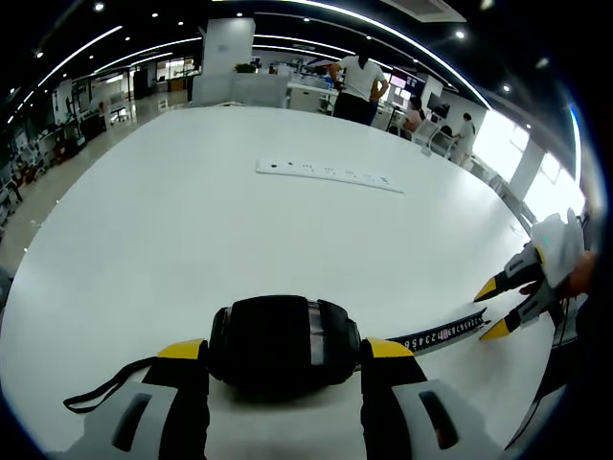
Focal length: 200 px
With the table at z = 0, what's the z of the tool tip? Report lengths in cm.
Around 4.3 cm.

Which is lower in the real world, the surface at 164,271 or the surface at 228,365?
The surface at 164,271.

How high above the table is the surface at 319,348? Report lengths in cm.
Around 8.5 cm.

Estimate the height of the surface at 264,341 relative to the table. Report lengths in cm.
Around 8.4 cm.

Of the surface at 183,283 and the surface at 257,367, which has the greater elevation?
The surface at 257,367.

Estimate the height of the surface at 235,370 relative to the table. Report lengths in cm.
Around 7.6 cm.

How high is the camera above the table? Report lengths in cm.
Around 16.6 cm.

